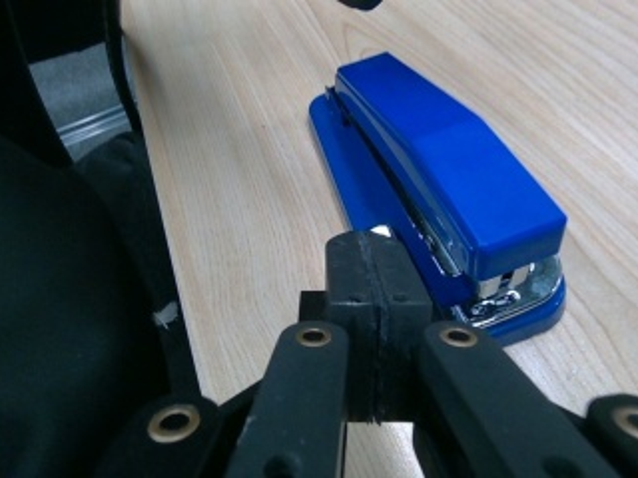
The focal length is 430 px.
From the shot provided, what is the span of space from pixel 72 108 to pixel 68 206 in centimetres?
140.2

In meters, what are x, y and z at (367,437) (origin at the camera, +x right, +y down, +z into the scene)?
(0.015, 0.059, 0.129)

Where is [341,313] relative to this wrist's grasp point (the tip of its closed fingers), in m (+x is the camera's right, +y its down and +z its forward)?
(-0.007, 0.005, -0.049)

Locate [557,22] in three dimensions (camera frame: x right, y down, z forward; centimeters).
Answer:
(12.4, -11.3, 22.3)

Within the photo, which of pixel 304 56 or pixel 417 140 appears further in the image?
pixel 304 56

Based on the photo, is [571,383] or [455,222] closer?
[455,222]

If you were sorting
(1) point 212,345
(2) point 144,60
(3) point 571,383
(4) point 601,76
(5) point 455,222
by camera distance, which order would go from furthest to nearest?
(2) point 144,60 → (4) point 601,76 → (1) point 212,345 → (3) point 571,383 → (5) point 455,222

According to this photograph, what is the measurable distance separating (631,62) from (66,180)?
0.960 feet

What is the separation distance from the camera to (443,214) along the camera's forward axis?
0.106m

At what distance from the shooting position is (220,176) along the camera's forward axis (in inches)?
7.93

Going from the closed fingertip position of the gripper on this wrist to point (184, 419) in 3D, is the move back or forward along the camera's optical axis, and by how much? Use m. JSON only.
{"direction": "back", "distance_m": 0.057}

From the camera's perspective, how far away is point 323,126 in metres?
0.192

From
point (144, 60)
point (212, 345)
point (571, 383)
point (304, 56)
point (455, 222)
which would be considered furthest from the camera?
point (144, 60)

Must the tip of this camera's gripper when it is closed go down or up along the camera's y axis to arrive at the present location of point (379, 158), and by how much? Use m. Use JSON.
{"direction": "up", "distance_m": 0.036}

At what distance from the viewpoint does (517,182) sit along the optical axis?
10.5 cm

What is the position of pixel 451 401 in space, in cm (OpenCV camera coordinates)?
(1.6, 2.0, 5.3)

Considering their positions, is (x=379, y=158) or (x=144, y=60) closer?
(x=379, y=158)

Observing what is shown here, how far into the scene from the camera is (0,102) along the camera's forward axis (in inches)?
14.92

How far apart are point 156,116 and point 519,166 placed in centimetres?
19.3

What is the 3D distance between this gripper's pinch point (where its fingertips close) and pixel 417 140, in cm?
3.8

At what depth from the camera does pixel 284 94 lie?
227mm

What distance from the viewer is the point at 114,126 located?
4.258 feet

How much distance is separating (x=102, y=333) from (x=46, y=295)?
0.029m

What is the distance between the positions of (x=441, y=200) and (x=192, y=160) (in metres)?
0.141

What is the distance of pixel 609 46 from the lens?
0.206 meters

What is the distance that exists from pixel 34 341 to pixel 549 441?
17.7cm

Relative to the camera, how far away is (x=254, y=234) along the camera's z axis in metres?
0.179
